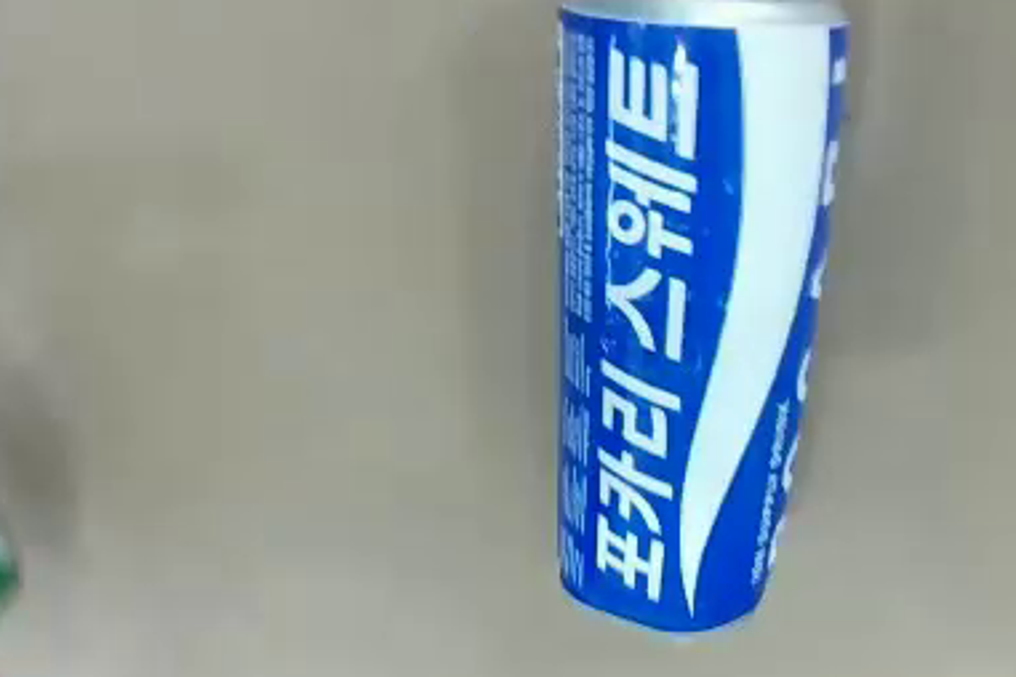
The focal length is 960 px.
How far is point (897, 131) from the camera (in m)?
0.183
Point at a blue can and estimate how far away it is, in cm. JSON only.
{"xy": [700, 78], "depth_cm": 14.4}
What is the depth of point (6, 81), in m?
0.257
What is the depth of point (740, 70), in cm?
14.3
